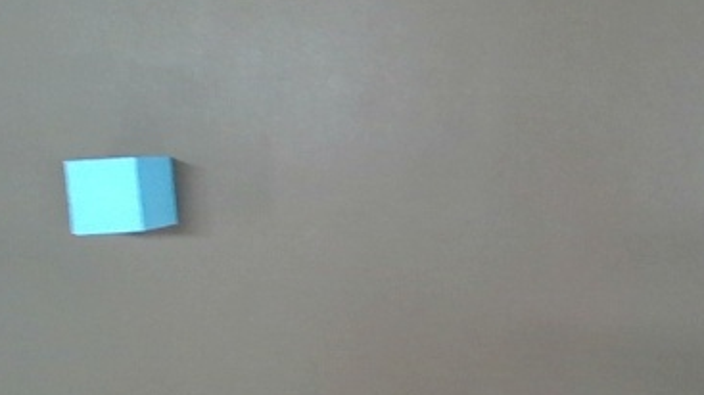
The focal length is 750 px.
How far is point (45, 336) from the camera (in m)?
0.667
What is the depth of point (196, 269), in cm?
64.7
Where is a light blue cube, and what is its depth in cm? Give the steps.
Location: (116, 192)
Edges: (68, 199), (175, 190)
Apparent size = sqrt((175 - 68)**2 + (199 - 190)**2) = 107 px
Physical size ~ 8.3 cm
Depth = focal length * physical size / apparent size = 750 * 8.3 / 107 = 58.2 cm
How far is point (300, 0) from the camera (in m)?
0.613
